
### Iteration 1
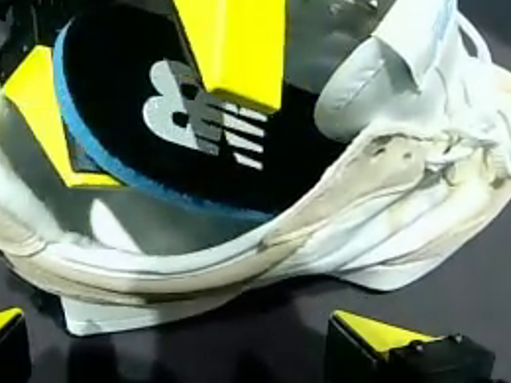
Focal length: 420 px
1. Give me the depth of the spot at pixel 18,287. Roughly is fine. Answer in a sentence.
The estimated depth of the spot at pixel 18,287 from the camera is 0.18 metres.

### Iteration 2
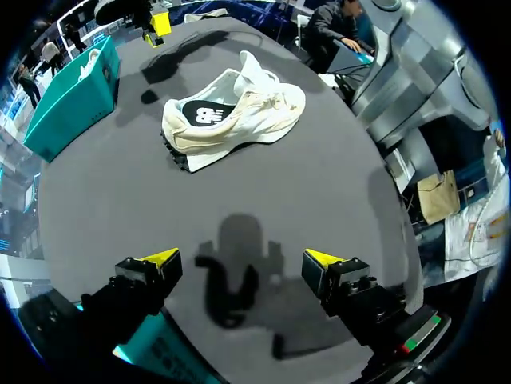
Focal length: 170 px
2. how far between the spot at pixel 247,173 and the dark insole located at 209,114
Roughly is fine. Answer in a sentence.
The spot at pixel 247,173 and the dark insole located at 209,114 sit about 0.12 metres from each other.
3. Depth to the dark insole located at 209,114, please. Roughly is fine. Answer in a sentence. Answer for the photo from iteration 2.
The dark insole located at 209,114 has a depth from the camera of 0.23 metres.
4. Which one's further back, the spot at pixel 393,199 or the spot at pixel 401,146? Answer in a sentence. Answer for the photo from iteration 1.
Of the spot at pixel 393,199 and the spot at pixel 401,146, the more remote from the camera is the spot at pixel 393,199.

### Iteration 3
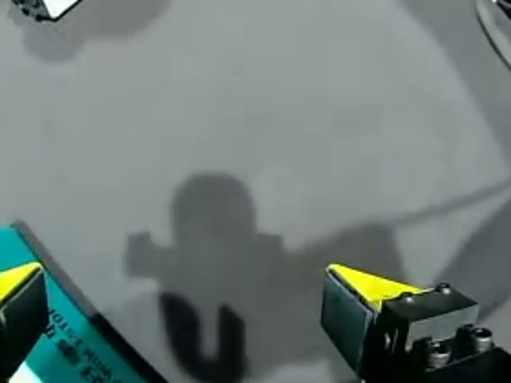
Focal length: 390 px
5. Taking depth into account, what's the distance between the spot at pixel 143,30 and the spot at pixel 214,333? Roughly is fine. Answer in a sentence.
A string stretched from the spot at pixel 143,30 to the spot at pixel 214,333 would measure 0.29 metres.

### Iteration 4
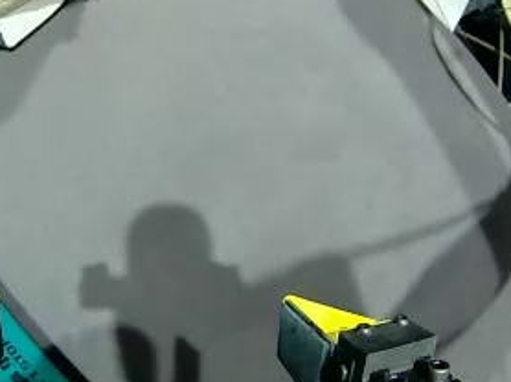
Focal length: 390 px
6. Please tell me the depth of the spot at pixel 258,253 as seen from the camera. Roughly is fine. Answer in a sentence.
The range from the camera to the spot at pixel 258,253 is 0.34 metres.
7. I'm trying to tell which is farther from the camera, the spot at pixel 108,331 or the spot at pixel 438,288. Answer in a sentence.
Out of the spot at pixel 108,331 and the spot at pixel 438,288, the one further from the camera is the spot at pixel 438,288.
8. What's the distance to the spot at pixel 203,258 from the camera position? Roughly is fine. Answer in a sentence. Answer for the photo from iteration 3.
The camera sees the spot at pixel 203,258 at a depth of 0.32 metres.
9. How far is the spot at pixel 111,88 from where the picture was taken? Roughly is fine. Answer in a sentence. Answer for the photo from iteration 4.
The spot at pixel 111,88 sits 0.33 metres from the camera.
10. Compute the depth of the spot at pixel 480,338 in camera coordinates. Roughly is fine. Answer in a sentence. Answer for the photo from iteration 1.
The scene depth at the spot at pixel 480,338 is 0.20 metres.
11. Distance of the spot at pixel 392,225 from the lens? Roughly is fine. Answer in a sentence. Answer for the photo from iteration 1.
Measured from the camera, the spot at pixel 392,225 is 0.15 metres away.
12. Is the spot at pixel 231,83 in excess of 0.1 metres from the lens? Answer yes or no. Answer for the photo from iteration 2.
Yes.
